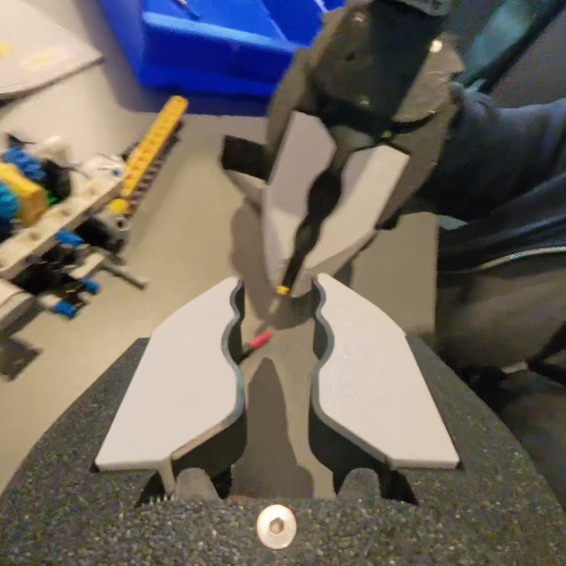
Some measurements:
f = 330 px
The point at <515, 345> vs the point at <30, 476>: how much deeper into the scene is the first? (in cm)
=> 18.0 centimeters
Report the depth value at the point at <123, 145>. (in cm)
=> 22.1 centimeters
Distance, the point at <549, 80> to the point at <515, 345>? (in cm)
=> 63.5 centimeters
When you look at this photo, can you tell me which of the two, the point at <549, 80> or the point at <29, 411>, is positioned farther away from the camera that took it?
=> The point at <549, 80>
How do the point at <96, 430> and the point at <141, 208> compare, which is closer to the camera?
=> The point at <96, 430>
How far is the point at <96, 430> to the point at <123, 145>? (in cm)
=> 20.8 centimeters
